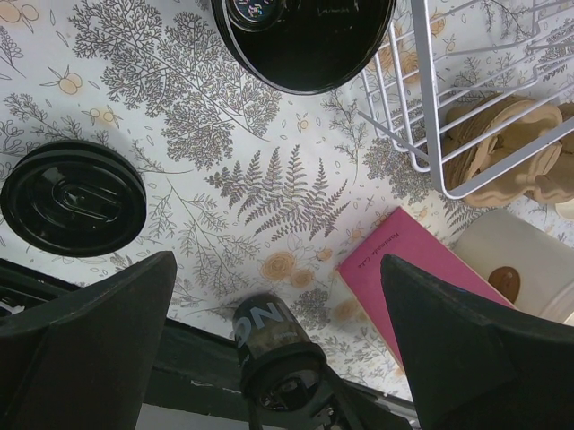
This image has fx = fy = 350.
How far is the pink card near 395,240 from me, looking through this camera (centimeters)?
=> 38.9 cm
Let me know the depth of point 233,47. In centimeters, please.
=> 15.8 cm
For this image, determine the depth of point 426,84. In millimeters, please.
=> 191 mm
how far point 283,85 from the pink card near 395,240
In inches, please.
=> 10.4 in
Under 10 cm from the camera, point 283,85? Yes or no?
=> no
